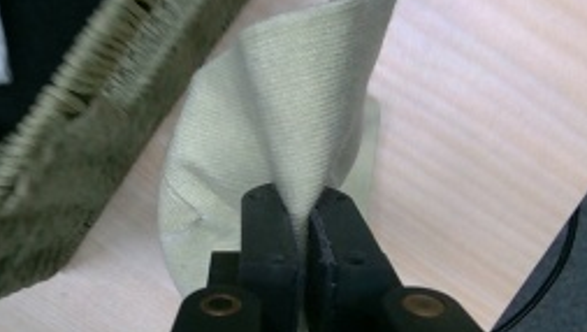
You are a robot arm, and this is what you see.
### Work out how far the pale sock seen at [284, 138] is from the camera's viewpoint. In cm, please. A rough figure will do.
Approximately 10cm.

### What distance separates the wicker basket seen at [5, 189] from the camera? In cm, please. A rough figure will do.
Approximately 13cm.

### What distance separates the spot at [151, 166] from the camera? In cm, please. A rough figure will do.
Approximately 25cm.

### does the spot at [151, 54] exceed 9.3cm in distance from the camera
Yep.

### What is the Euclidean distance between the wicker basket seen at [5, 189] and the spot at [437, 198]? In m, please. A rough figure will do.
Approximately 0.20m.

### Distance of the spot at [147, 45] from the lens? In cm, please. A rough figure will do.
Approximately 17cm.

